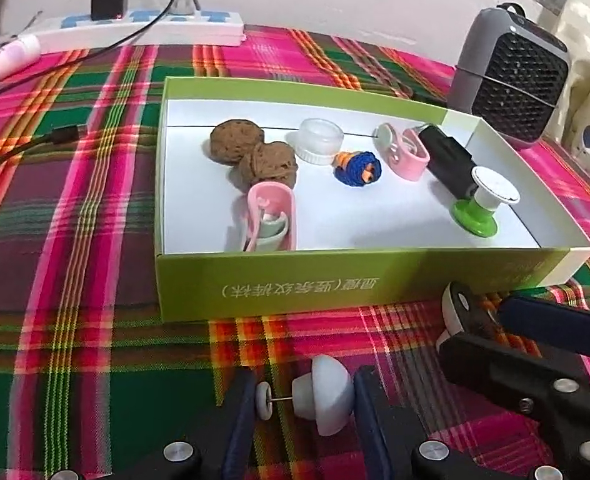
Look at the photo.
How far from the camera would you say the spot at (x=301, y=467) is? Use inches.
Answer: 4.2
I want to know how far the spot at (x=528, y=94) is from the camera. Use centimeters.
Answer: 29.6
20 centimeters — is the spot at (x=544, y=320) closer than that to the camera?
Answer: yes
